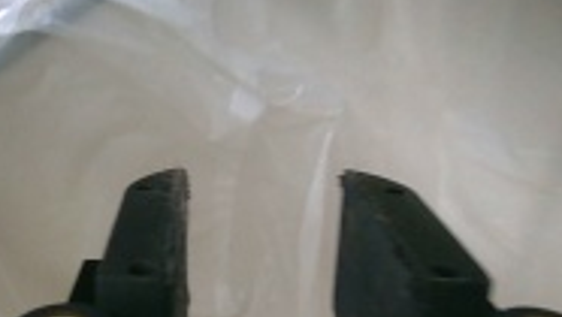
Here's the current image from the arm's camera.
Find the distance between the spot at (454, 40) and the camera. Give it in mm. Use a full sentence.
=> The spot at (454, 40) sits 228 millimetres from the camera.
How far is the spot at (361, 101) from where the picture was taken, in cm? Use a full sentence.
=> Relative to the camera, the spot at (361, 101) sits at a depth of 25.6 centimetres.
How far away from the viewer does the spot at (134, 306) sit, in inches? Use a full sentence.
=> In camera coordinates, the spot at (134, 306) has a depth of 2.9 inches.
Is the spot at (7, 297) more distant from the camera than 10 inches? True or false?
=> false
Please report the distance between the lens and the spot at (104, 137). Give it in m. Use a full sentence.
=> Looking through the camera, the spot at (104, 137) is about 0.233 metres away.
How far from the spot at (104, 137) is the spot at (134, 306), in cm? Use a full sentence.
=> In the real scene, the spot at (134, 306) and the spot at (104, 137) are separated by 16.7 centimetres, point to point.
